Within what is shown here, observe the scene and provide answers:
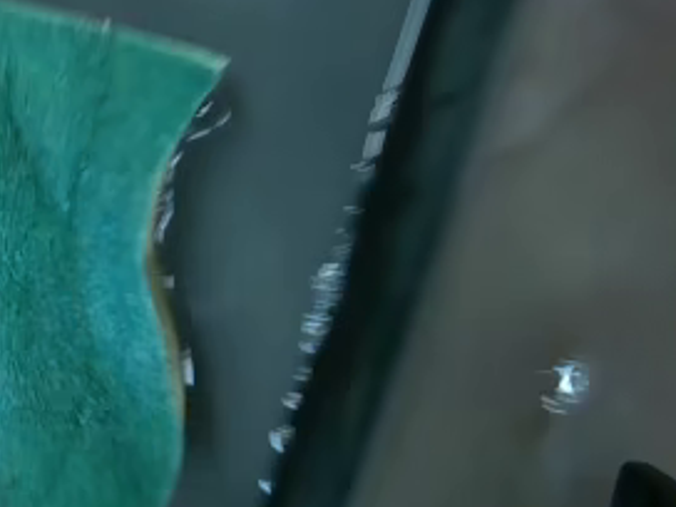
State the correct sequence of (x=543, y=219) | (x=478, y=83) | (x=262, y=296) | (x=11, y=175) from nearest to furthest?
(x=11, y=175) < (x=478, y=83) < (x=262, y=296) < (x=543, y=219)

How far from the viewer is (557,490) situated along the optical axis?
24.8 cm

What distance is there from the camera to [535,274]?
233 mm

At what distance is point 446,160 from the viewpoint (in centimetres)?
18.4

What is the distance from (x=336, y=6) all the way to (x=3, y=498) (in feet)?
0.459

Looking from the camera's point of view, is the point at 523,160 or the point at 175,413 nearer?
the point at 175,413

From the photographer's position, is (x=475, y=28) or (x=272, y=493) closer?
(x=475, y=28)

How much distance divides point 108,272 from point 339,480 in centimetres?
7.4

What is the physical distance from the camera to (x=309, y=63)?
0.663ft

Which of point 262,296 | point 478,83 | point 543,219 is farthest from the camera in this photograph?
point 543,219

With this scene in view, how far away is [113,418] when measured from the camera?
0.180 m

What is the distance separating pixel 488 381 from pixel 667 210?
73 mm

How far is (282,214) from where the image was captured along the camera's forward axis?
207 millimetres

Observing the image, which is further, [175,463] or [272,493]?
[272,493]

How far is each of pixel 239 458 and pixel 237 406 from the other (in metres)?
0.015

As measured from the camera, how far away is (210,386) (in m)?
0.209

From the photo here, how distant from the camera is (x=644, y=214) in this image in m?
0.240

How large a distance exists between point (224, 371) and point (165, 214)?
44 mm

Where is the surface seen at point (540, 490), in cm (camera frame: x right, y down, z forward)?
(5.9, 7.0, 24.6)

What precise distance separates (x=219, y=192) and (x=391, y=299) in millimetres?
50

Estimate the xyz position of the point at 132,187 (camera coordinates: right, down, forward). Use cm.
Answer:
(-4.5, -1.4, 17.4)

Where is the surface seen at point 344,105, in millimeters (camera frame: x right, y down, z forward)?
(1, -38, 207)

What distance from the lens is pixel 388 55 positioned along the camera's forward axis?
208mm
